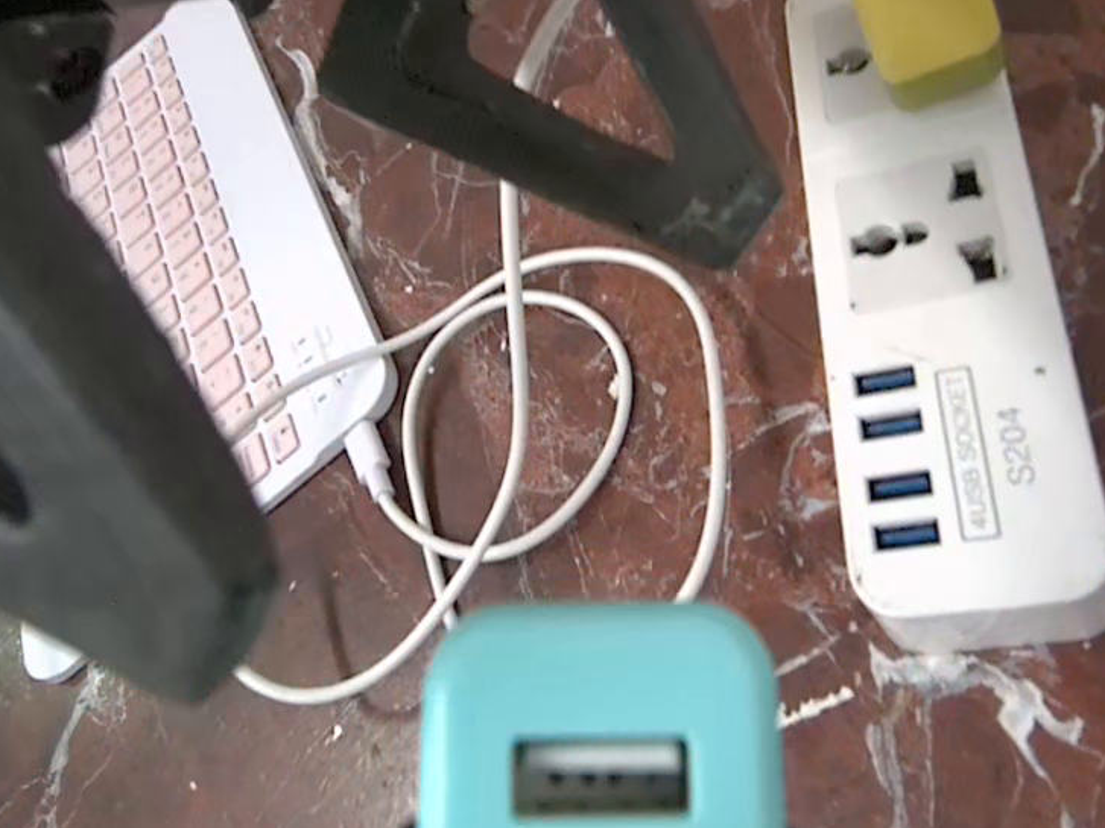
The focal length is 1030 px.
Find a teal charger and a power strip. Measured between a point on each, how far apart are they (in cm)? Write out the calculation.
Teal charger: at (602, 818), depth: about 6.9 cm
Power strip: at (978, 526), depth: about 19.7 cm
Difference across the image: about 7.4 cm
Depth difference = 19.7 - 6.9 = 12.8 cm
Straight-line distance = sqrt(difference across the image^2 + depth difference^2) = sqrt(7.4^2 + 12.8^2) = 14.8 cm
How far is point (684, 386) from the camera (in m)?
0.274
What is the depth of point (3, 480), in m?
0.070
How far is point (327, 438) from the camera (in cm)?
31.3
